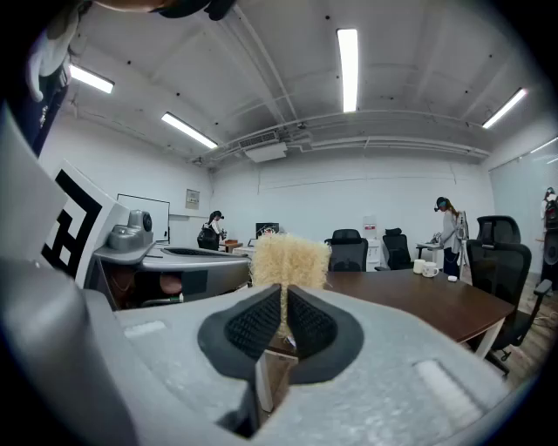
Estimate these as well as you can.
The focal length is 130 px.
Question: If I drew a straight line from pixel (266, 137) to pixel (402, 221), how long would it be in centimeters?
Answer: 401

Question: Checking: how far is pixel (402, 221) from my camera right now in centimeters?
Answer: 263

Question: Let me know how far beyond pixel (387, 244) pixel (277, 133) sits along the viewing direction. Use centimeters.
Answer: 46

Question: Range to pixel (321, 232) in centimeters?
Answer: 328

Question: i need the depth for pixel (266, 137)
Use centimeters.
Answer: 295

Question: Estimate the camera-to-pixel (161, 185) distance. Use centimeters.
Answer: 288

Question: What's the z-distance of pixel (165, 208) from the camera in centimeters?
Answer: 281

